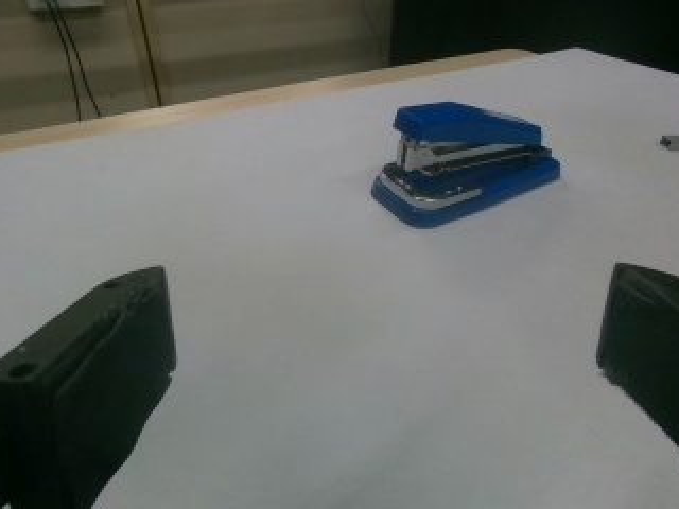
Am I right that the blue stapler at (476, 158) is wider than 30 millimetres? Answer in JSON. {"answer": true}
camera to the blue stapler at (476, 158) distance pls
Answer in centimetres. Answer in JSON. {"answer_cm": 29}
